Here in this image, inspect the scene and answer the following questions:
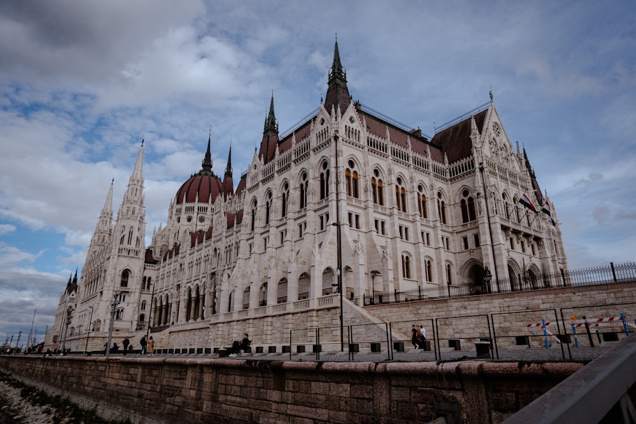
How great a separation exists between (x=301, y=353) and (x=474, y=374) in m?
18.3

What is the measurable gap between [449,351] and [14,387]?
4448 centimetres

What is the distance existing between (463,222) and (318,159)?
17.4 meters

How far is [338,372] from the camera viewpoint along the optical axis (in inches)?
408

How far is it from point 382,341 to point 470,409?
28.7 ft

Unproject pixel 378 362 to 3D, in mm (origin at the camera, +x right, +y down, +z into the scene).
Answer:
(1405, 3509, 9734)

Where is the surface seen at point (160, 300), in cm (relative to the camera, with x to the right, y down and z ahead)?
(-2823, 1586, 7469)

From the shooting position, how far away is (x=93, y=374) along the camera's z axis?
24406 mm

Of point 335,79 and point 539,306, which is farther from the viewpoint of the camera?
point 335,79

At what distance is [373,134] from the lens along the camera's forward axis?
43062mm

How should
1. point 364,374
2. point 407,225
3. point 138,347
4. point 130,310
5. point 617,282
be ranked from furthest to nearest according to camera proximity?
point 130,310 > point 138,347 > point 407,225 > point 617,282 > point 364,374

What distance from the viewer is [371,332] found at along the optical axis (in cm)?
1633

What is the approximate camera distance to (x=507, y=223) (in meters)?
43.0

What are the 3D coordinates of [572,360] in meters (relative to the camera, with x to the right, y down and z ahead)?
(4.25, 2.47, 6.95)

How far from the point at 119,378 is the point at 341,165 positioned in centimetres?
2448

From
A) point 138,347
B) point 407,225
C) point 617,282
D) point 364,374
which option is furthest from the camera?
point 138,347

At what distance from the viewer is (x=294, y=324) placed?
32906 mm

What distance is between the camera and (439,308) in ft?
81.9

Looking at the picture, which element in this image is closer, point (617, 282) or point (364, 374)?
point (364, 374)

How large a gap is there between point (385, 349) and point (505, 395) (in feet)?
36.3

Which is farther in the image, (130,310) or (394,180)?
(130,310)

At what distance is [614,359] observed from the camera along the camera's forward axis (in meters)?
3.20

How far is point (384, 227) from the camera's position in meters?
40.0
